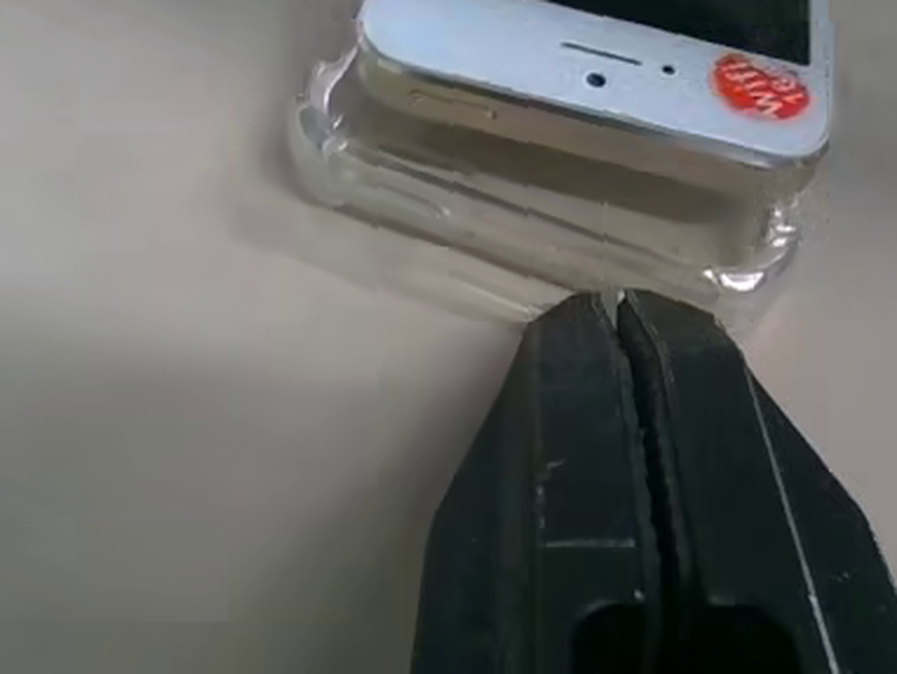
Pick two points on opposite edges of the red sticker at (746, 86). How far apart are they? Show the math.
Real size: about 1.2 cm
Edge pixels: (711, 71), (805, 111)
Size in pixels = sqrt((805 - 711)^2 + (111 - 71)^2) = 102 px
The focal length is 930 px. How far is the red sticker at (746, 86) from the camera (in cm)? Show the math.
Depth = focal length * real size / size in pixels = 930 * 1.2 / 102 = 10.9 cm
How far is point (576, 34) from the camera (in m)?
0.107
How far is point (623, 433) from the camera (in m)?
0.069
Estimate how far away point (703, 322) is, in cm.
8.5
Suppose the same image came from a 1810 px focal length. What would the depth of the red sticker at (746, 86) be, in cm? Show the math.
Depth = focal length * real size / size in pixels = 1810 * 1.2 / 102 = 21.3 cm
